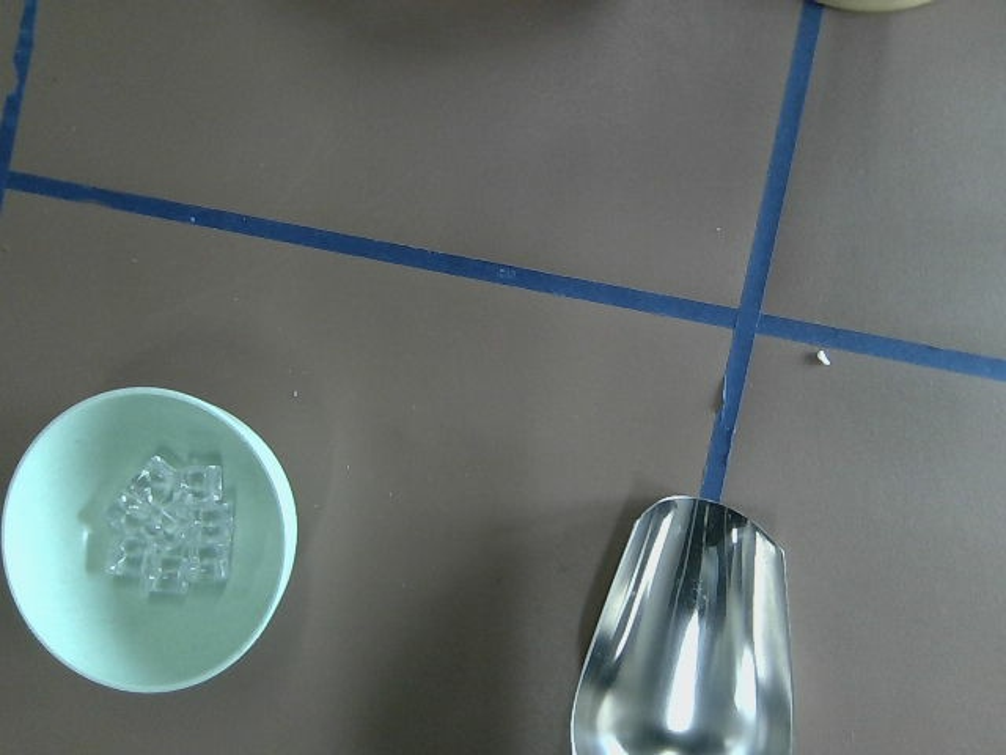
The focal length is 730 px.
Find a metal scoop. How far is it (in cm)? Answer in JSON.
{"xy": [686, 669], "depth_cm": 32.9}
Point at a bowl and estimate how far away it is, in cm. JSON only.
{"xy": [134, 640], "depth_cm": 35.4}
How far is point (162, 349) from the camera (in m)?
0.382
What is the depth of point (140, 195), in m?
0.382
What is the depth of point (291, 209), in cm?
37.5
